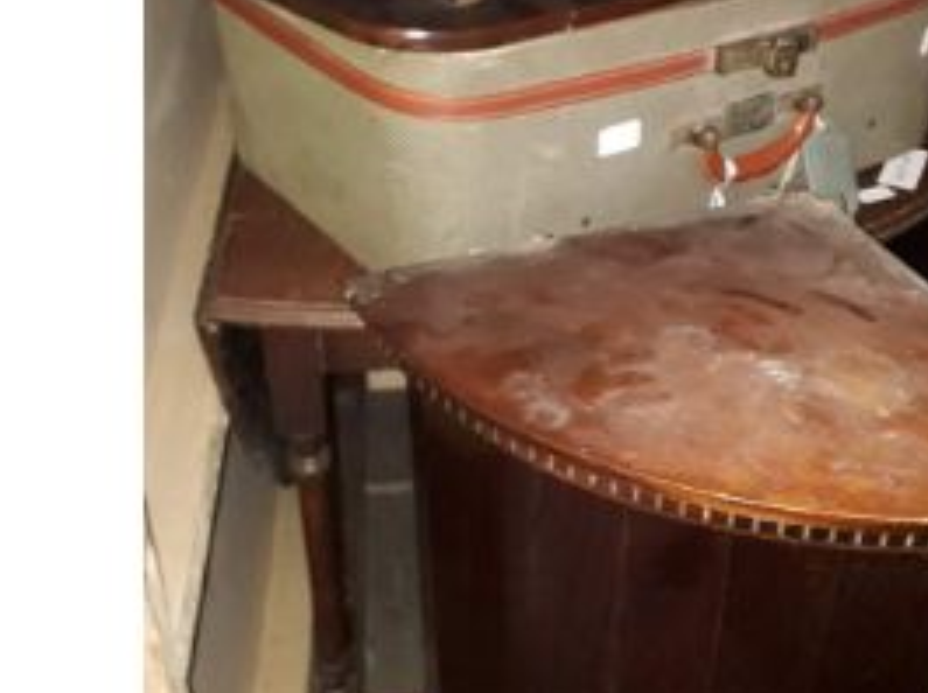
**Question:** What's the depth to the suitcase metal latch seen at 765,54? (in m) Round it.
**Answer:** 1.5 m

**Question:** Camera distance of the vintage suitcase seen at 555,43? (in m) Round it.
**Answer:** 1.4 m

